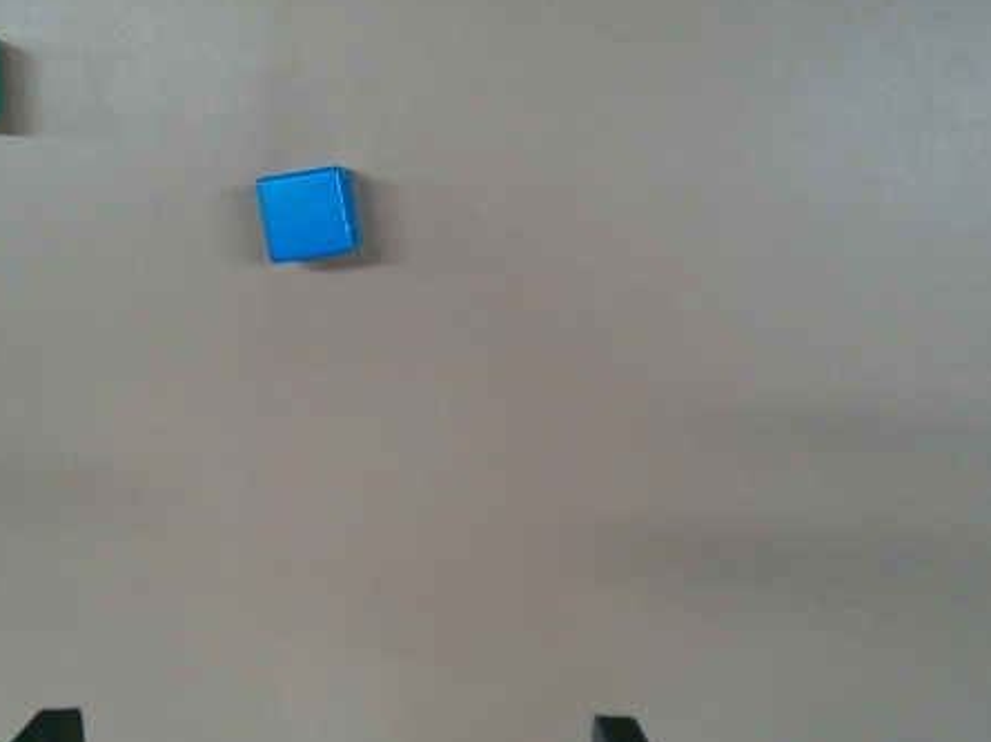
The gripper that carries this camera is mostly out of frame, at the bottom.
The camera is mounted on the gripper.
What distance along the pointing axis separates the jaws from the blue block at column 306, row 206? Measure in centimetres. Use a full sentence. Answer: In the pointing direction, the distance still to close between the jaws and the blue block at column 306, row 206 is 35.7 cm.
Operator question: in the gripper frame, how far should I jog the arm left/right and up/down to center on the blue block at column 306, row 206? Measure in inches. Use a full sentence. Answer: The sideways and vertical offset from the gripper's axis to the blue block at column 306, row 206 is 1.7 in to the left and 5.7 in up.
